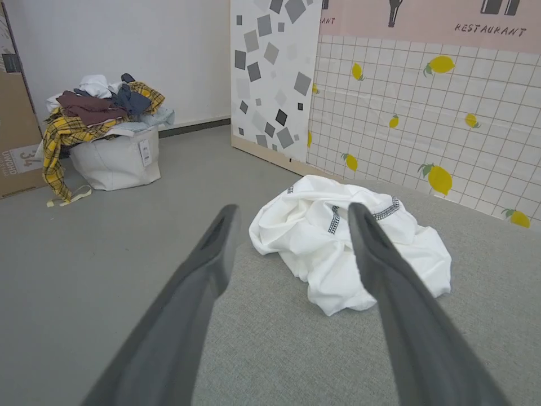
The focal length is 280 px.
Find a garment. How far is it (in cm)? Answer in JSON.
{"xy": [97, 110], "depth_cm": 103.0}
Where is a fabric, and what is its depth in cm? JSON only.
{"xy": [94, 85], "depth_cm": 105.5}
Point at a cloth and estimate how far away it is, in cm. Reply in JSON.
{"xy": [300, 224], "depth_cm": 31.6}
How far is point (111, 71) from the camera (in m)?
1.457
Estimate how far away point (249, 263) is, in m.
0.338
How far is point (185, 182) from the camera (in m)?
1.345
